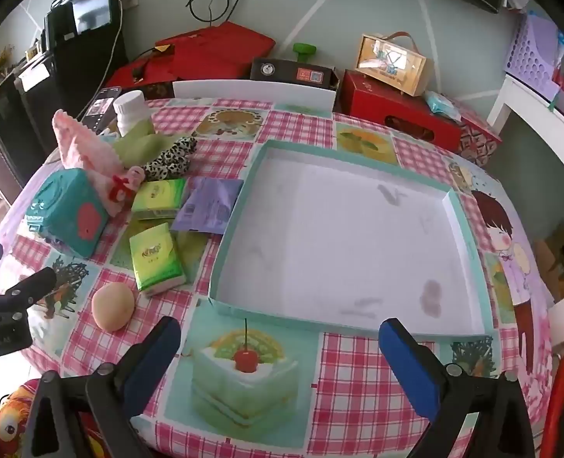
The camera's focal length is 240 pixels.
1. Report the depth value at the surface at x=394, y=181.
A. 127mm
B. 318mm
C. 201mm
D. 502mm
B
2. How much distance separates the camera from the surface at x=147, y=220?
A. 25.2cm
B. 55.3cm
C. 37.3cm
A
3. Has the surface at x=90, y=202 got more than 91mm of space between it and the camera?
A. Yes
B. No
A
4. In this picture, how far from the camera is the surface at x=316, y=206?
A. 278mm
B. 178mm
A
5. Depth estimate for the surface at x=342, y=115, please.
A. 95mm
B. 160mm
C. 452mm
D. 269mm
C
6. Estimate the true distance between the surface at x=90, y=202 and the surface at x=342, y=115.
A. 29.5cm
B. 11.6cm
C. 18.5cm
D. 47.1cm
D
